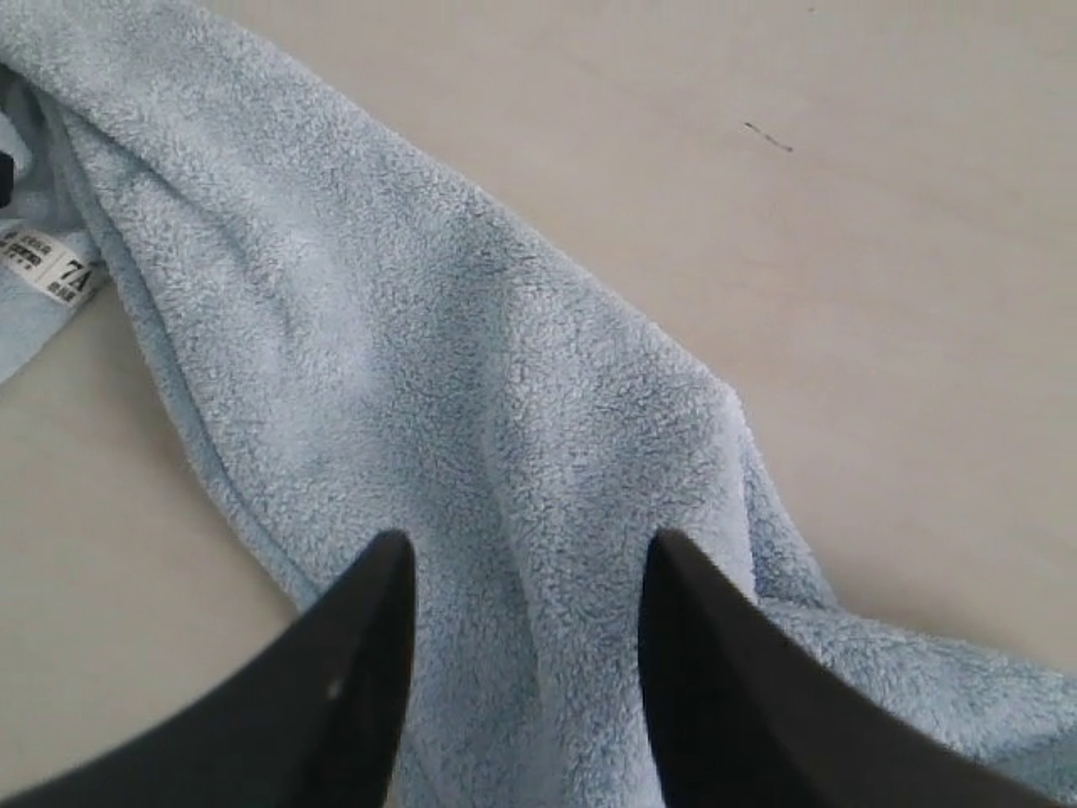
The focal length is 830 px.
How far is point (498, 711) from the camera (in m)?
0.260
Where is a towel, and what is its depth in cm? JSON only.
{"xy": [376, 354], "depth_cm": 30.1}
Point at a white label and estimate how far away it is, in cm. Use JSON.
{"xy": [31, 253], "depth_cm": 33.1}
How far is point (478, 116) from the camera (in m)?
0.356
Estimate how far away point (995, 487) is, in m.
0.277
